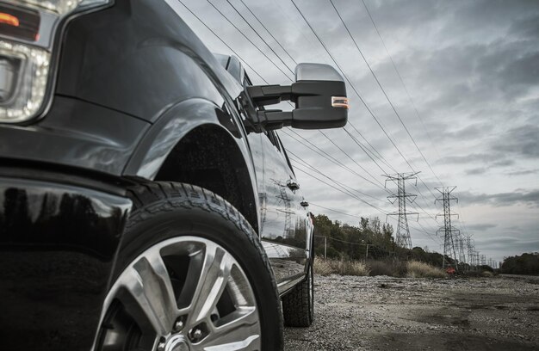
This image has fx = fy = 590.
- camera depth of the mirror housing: 2.73 m.
